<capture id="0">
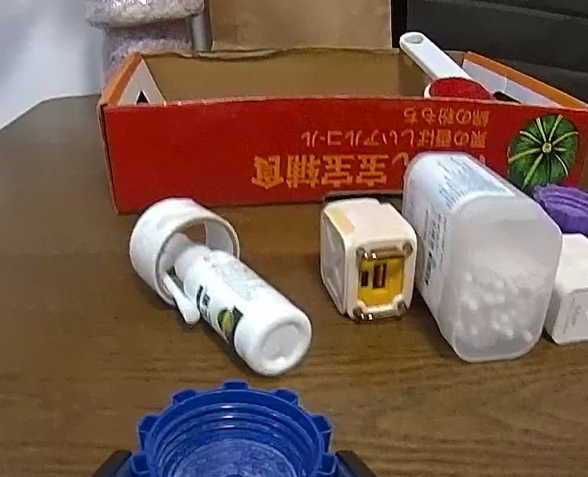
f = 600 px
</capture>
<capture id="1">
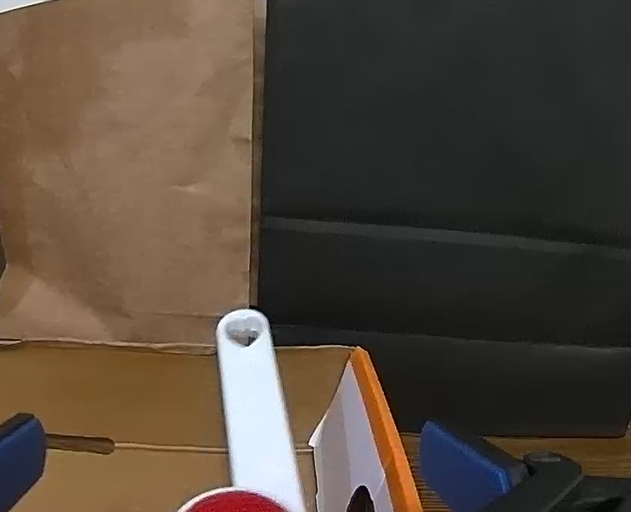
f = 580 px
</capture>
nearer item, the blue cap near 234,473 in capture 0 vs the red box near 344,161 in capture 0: The blue cap
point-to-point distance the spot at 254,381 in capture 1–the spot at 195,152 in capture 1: 161 millimeters
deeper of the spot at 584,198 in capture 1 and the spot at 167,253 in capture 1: The spot at 167,253 in capture 1
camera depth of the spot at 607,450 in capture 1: 327 millimeters
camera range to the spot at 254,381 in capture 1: 253 millimeters
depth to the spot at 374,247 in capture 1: 317 millimeters
